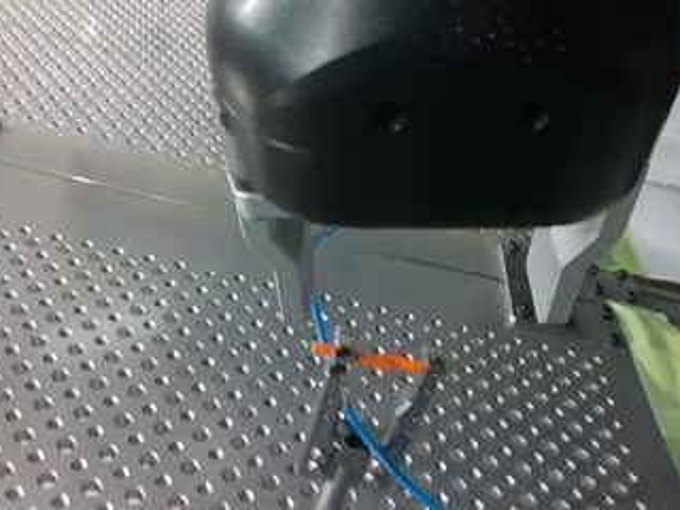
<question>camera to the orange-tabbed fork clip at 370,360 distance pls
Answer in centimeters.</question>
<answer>Depth: 18.0 cm.</answer>
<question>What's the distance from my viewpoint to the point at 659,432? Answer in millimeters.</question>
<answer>It's 409 mm away.</answer>
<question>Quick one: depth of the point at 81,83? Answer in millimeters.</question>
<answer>That's 607 mm.</answer>
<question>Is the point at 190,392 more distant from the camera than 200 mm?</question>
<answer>yes</answer>
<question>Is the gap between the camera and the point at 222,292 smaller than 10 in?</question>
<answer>no</answer>
